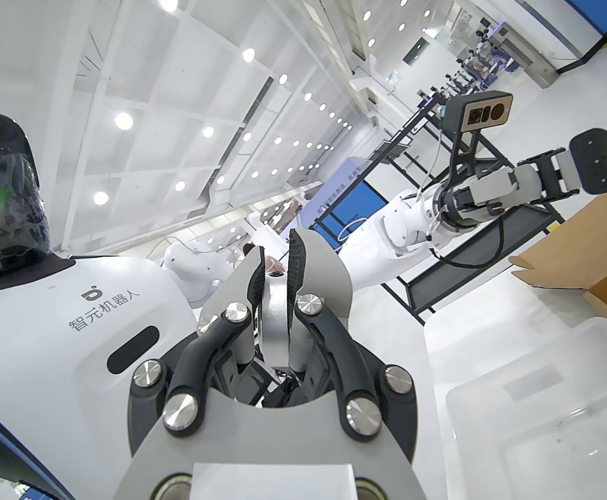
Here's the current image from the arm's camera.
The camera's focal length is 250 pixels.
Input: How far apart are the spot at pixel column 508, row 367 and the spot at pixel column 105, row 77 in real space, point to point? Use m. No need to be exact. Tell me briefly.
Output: I'd say 3.9 metres.
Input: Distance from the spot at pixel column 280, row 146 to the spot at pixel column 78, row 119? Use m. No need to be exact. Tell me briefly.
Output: The distance is about 4.1 metres.
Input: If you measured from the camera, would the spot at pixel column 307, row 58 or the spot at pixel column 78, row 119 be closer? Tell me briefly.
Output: Pretty sure it's the spot at pixel column 78, row 119.
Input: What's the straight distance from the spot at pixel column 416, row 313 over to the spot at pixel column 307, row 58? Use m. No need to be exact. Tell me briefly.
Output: Roughly 5.4 metres in a straight line.
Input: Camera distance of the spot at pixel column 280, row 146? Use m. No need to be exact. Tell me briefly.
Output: About 6.1 metres from the camera.
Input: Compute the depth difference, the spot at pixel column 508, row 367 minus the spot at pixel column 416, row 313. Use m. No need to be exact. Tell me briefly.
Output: About -0.9 metres.
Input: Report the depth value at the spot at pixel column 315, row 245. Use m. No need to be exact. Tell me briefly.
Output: Its depth is about 0.1 metres.
